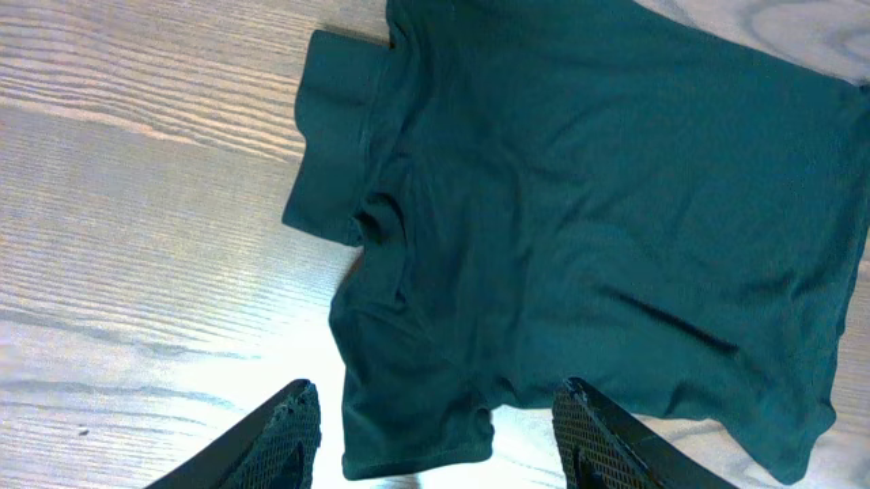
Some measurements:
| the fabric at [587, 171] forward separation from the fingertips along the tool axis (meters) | 0.363 |
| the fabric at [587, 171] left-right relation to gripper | right |
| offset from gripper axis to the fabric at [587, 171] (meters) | right by 0.152, down by 0.058 |
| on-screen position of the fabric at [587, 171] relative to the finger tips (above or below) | above |
